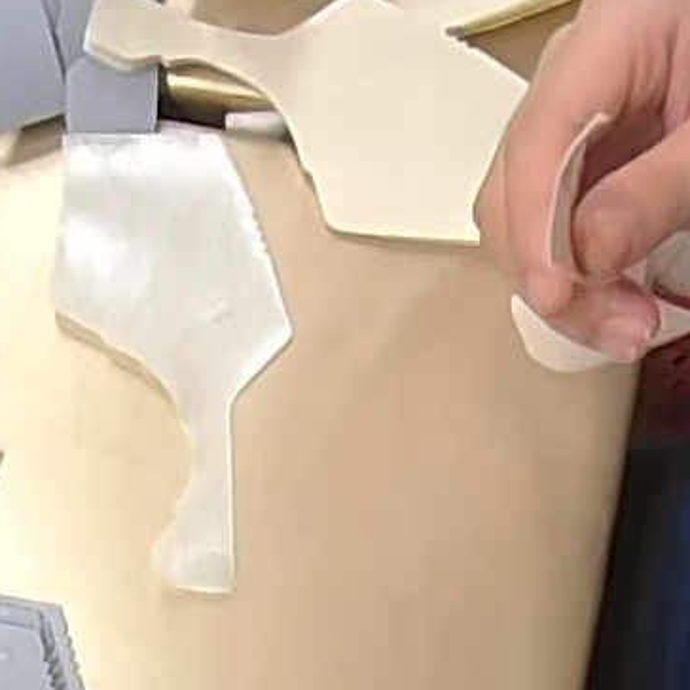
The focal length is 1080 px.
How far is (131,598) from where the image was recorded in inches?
14.80

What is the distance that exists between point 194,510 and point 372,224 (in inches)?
5.22

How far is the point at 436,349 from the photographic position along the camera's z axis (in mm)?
420

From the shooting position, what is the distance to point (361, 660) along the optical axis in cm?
37.9

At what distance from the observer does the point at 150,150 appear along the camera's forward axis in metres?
0.432

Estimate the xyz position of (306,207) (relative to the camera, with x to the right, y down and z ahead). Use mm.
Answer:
(-17, -52, 440)

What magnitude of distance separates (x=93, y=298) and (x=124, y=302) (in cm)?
1.2

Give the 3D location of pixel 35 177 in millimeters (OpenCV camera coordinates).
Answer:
(-122, -66, 429)

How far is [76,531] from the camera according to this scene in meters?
0.383

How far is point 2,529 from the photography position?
381mm

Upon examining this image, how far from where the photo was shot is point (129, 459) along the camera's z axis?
39.4 cm

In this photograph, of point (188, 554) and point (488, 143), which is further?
point (488, 143)

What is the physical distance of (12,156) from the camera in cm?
43.4

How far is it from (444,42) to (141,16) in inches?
4.63

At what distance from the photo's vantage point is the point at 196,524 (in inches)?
15.22

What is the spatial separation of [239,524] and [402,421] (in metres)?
0.071

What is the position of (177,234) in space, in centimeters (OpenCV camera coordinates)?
(-6.5, -4.2, 42.0)

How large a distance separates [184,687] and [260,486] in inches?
3.10

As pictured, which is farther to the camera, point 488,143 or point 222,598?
point 488,143

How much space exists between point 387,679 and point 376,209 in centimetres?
18.0
